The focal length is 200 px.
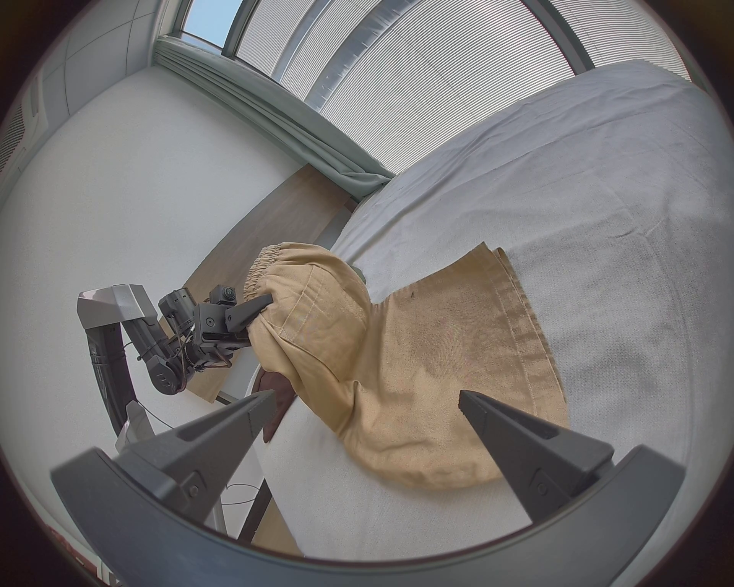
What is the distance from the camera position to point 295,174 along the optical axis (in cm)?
113.1

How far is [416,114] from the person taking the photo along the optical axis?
2.686ft

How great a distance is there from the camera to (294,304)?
0.676 feet

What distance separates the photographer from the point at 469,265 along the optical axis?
0.239m

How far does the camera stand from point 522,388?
132 mm

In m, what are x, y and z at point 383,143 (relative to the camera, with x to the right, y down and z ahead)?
(0.100, -0.903, 1.010)

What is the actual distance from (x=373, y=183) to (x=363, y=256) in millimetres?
772

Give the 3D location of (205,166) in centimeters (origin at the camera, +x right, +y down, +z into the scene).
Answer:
(-94.3, -74.8, 82.8)

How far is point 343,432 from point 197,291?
903 mm

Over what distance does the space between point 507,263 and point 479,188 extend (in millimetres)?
244

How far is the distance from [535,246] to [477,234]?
10.5cm

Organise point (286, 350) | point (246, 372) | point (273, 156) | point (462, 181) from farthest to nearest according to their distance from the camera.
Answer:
point (273, 156) > point (246, 372) > point (462, 181) > point (286, 350)

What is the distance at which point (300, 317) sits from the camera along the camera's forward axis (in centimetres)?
20.5

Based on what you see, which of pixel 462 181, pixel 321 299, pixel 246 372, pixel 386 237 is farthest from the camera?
pixel 246 372

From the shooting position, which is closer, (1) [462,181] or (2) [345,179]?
(1) [462,181]

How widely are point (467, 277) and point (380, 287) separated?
8.20 inches

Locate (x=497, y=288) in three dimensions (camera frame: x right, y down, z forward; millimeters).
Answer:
(153, -6, 206)

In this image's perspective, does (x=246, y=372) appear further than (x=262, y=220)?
No

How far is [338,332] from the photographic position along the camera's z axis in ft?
0.770

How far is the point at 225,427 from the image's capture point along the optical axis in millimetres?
50

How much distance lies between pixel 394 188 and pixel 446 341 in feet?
2.976

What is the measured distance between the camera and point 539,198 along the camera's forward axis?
21.6cm

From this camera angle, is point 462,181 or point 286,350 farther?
point 462,181
